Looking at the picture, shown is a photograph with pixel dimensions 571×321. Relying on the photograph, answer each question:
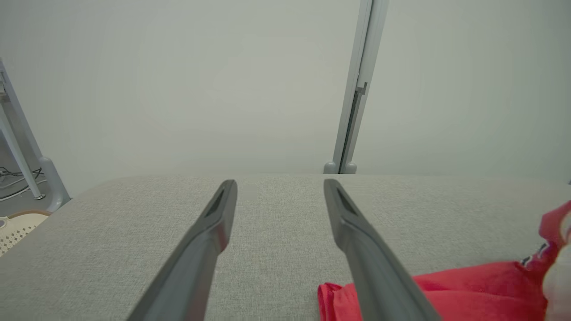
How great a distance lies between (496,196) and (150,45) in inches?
34.30

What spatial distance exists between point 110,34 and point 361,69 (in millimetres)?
692

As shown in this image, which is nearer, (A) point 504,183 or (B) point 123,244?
(B) point 123,244

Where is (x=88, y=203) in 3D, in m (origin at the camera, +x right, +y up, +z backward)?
(-0.313, -0.053, -0.330)

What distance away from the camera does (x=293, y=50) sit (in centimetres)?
59.9

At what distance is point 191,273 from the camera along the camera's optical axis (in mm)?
62

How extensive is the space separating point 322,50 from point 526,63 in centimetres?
64.7

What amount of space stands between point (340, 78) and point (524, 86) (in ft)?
2.015

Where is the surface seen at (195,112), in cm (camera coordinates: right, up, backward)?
(-27.8, 17.6, -65.8)

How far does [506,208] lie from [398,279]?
1.520 ft

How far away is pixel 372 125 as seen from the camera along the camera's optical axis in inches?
28.21

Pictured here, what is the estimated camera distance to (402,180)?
434 mm

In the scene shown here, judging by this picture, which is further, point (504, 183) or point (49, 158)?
point (49, 158)

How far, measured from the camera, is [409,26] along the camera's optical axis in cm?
58.3

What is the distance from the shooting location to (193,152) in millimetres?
719

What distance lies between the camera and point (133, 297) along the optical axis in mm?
195

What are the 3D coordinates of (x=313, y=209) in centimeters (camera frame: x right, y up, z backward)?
(3.9, -5.9, -31.9)

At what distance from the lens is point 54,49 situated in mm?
544

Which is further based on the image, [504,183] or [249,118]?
[249,118]

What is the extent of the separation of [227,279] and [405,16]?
74.0cm

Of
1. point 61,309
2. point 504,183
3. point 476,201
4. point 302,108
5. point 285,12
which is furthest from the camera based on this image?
point 302,108

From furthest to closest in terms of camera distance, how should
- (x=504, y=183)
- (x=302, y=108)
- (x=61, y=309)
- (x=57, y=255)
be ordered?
(x=302, y=108) > (x=504, y=183) > (x=57, y=255) > (x=61, y=309)

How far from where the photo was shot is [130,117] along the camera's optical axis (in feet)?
2.133
